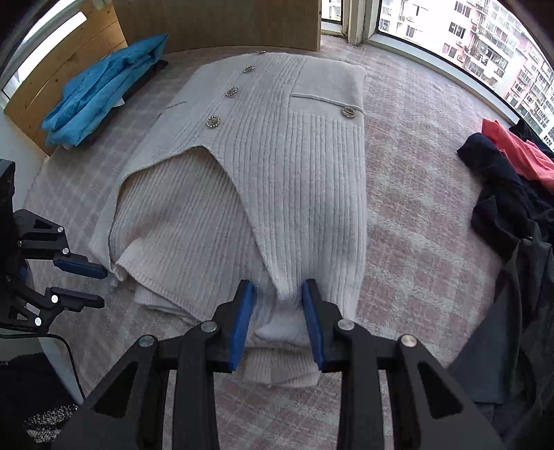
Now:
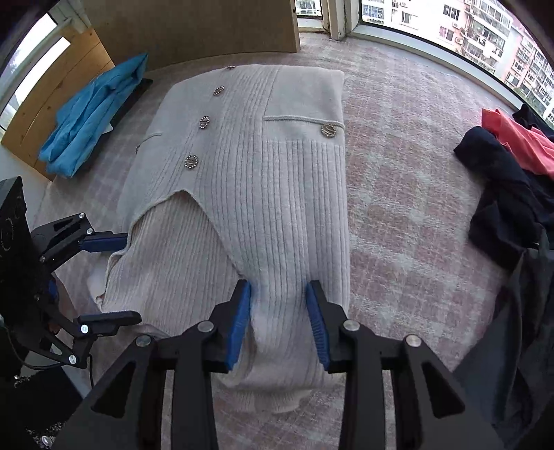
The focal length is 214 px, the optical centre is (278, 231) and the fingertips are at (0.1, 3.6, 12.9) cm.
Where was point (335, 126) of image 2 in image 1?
[355, 110]
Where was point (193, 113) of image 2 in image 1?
[221, 84]
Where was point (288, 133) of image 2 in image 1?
[313, 109]
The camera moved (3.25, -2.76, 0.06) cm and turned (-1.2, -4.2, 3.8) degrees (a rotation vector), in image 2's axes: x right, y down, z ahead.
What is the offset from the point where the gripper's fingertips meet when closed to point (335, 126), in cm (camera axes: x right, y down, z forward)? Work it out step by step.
Match in image 1: (355, 110)
Lens distortion: too large to triangulate
Depth: about 14.7 cm
Right of the camera: about 4.4 cm
Down from the camera: about -8.1 cm
From the fingertips = (right, down, depth) - fingertips = (4.4, -8.1, 14.7) - (0.1, 3.6, 12.9) = (4.3, -11.7, 1.8) cm
If I closed now, would that point be between the fingertips? no
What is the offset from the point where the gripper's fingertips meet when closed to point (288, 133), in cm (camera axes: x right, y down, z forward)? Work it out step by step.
Match in image 1: (313, 109)
Lens distortion: too large to triangulate
Depth: about 14.6 cm
Right of the camera: about 0.8 cm
Down from the camera: about -7.2 cm
From the fingertips = (right, down, depth) - fingertips = (0.8, -7.2, 14.6) - (0.1, 3.6, 12.9) = (0.7, -10.8, 1.7) cm
If I closed now, would that point be between the fingertips? no
